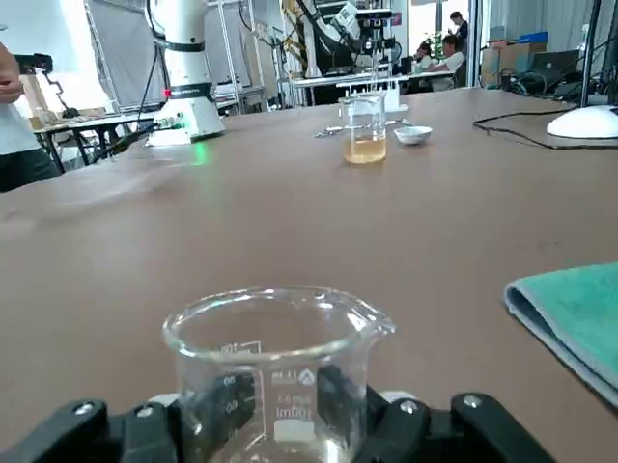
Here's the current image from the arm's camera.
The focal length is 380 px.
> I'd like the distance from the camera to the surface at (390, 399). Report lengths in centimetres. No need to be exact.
13 centimetres
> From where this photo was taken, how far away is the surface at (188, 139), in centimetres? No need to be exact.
105 centimetres
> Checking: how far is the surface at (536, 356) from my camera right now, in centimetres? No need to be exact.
19 centimetres
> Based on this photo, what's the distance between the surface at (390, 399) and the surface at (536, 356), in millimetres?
110 millimetres
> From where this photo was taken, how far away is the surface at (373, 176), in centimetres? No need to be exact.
54 centimetres
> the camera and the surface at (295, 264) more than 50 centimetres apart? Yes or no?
no
